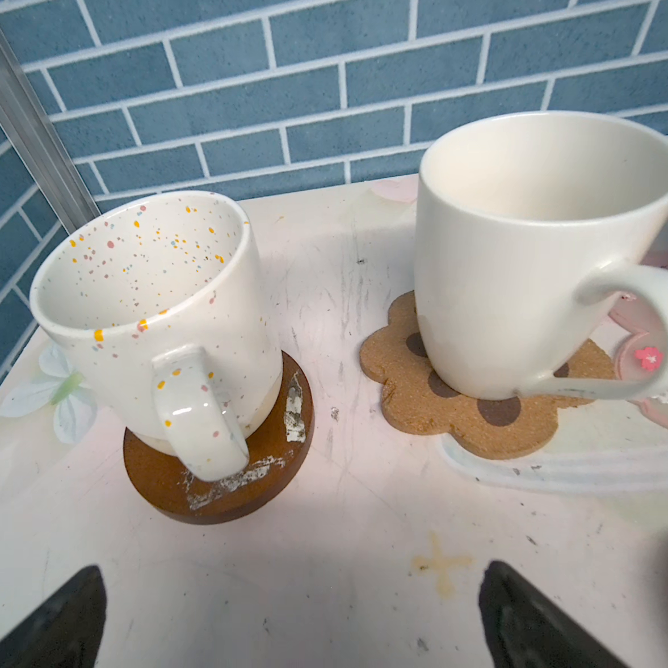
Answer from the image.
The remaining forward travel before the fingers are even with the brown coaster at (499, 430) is 9 centimetres.
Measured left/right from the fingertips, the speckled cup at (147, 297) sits 8 centimetres left.
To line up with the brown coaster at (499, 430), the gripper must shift right.
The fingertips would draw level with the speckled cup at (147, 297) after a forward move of 13 centimetres.
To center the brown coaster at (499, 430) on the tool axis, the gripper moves 10 centimetres right and 3 centimetres down.
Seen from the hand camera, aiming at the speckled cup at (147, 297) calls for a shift up.
